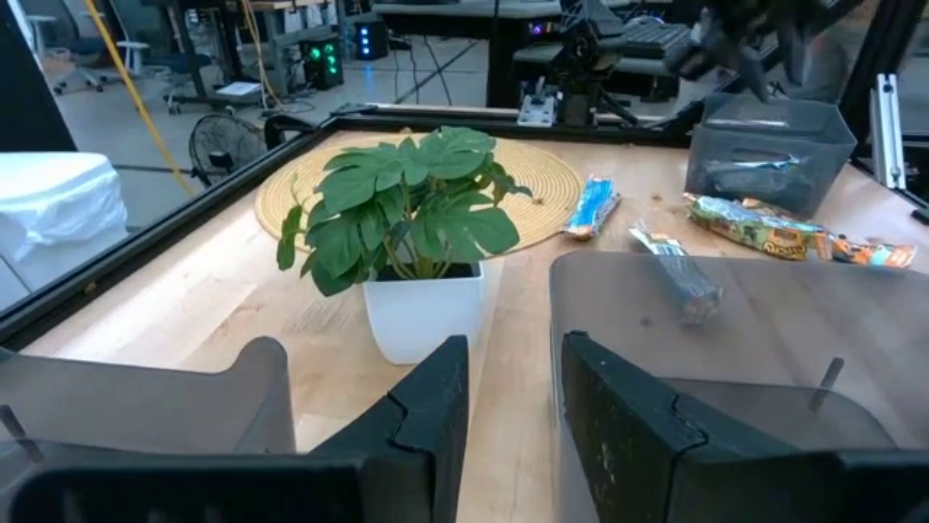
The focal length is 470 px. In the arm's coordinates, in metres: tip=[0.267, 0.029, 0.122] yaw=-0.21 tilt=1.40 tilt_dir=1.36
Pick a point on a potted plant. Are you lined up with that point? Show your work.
Potted plant: pixel (404, 225)
Spot straight below the gripper: below the picture
Gap right in the picture ~ -0.041 m
Gap up in the picture ~ 0.116 m
Picture right, in the arm's axes = (cos(yaw), sin(yaw)) = (cos(-0.21), sin(-0.21)) = (0.978, -0.208)
Picture up, in the arm's axes = (-sin(yaw), cos(yaw)) = (0.208, 0.978)
Move = gap right * picture right + gap up * picture up = -0.041 * (0.978, -0.208) + 0.116 * (0.208, 0.978) = (-0.016, 0.122) m
Target = tip + move = (0.267, 0.029) + (-0.016, 0.122) = (0.251, 0.151) m
Distance to move = sqrt((-0.016)**2 + 0.122**2) = 0.123 m
Lined up (within 0.02 m)? 0.123 >= 0.02, so no
